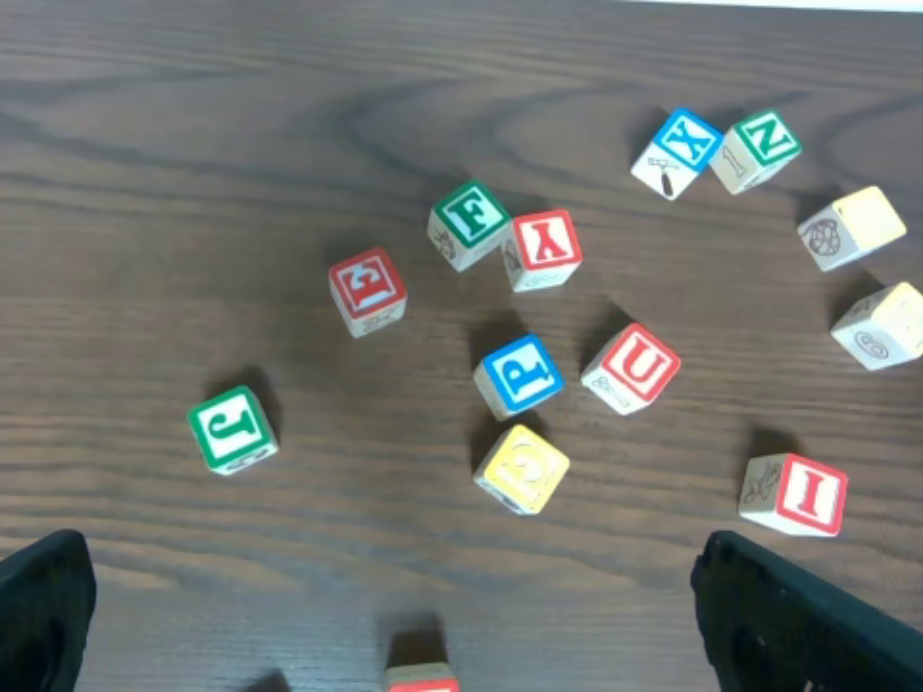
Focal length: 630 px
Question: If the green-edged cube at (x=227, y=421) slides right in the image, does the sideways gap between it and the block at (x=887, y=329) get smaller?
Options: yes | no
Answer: yes

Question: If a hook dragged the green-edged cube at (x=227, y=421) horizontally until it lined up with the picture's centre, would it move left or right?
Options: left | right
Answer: right

